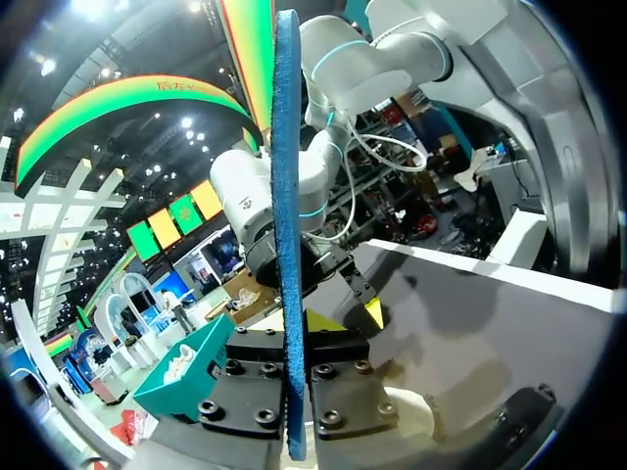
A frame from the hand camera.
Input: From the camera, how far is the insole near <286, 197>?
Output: 6.6 centimeters
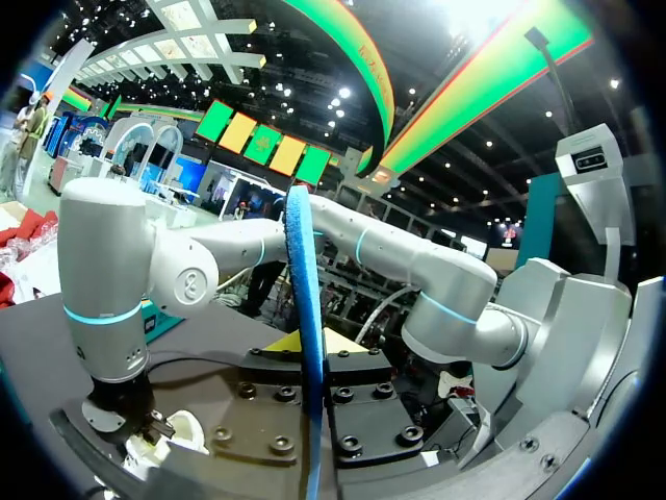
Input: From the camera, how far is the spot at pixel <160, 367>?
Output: 39.9 centimeters
